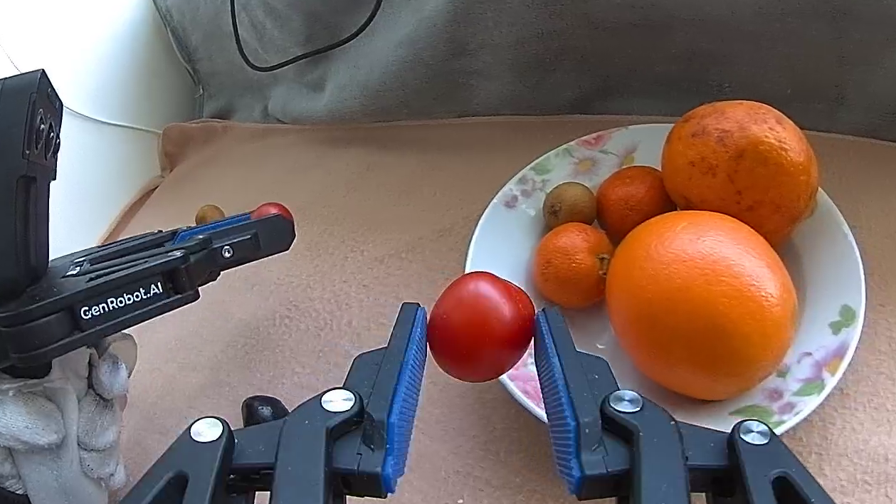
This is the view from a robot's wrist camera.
Query: In the real world, how wide is the larger tomato (cm)? Just the number.
Result: 3.0
Query: How far back from the lens is the larger tomato (cm)? Just the number.
Result: 11.6
Query: Please tell me the depth of the plate as seen from the camera. In cm, please. Just the number.
Result: 13.9
